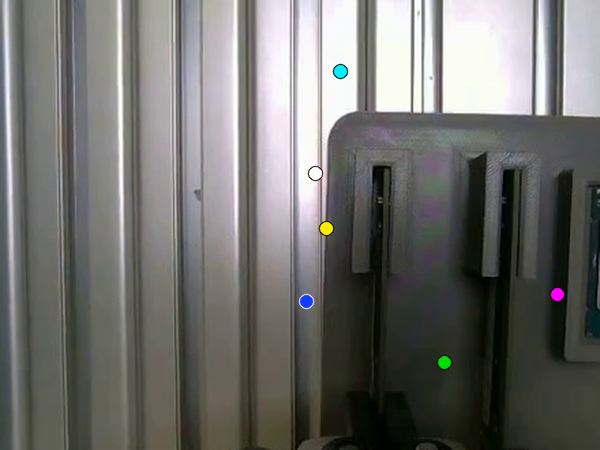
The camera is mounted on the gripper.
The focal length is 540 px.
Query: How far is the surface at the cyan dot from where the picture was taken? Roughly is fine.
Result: 18 cm.
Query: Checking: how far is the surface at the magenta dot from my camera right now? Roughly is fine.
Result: 16 cm.
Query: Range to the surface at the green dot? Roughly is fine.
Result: 17 cm.
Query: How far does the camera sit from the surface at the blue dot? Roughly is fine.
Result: 18 cm.
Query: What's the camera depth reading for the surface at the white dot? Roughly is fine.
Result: 18 cm.
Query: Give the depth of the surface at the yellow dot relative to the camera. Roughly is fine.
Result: 18 cm.
